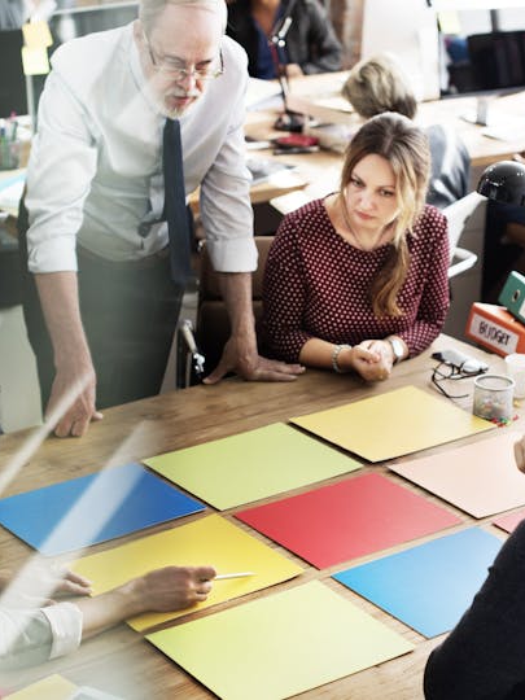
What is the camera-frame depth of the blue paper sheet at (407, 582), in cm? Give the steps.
Opposite edges: (352, 590), (502, 539)
Physical size across the line of sight ~ 22.3 cm
Size in the image = sqrt((502 - 352)**2 + (590 - 539)**2) = 158 px
Focal length ~ 1220 px
Distance = focal length * physical size / size in the image = 1220 * 22.3 / 158 = 172.2 cm
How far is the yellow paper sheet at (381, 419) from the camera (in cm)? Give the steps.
Opposite edges: (292, 419), (495, 425)
Physical size across the line of sight ~ 36.0 cm
Size in the image = sqrt((495 - 292)**2 + (425 - 419)**2) = 203 px
Distance = focal length * physical size / size in the image = 1220 * 36.0 / 203 = 216.4 cm
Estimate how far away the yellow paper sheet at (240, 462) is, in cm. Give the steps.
Opposite edges: (145, 460), (360, 466)
Physical size across the line of sight ~ 35.5 cm
Size in the image = sqrt((360 - 145)**2 + (466 - 460)**2) = 215 px
Distance = focal length * physical size / size in the image = 1220 * 35.5 / 215 = 201.4 cm
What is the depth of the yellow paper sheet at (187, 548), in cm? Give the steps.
Opposite edges: (73, 566), (302, 572)
Physical size across the line of sight ~ 33.0 cm
Size in the image = sqrt((302 - 73)**2 + (572 - 566)**2) = 229 px
Distance = focal length * physical size / size in the image = 1220 * 33.0 / 229 = 175.8 cm
